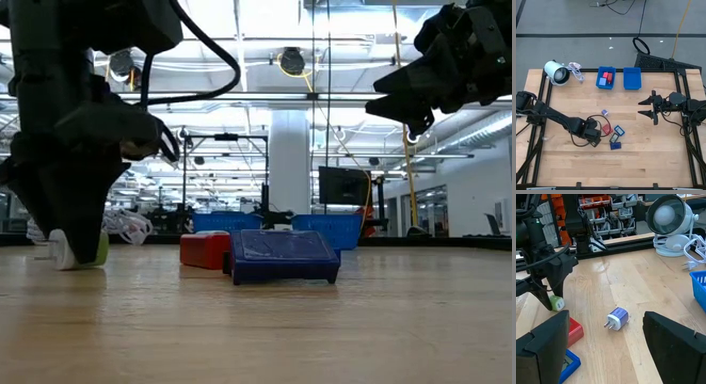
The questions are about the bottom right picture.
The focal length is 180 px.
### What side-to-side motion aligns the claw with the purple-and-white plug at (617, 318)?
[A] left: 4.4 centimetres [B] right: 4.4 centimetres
B

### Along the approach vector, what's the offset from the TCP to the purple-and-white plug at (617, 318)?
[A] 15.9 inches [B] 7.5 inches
B

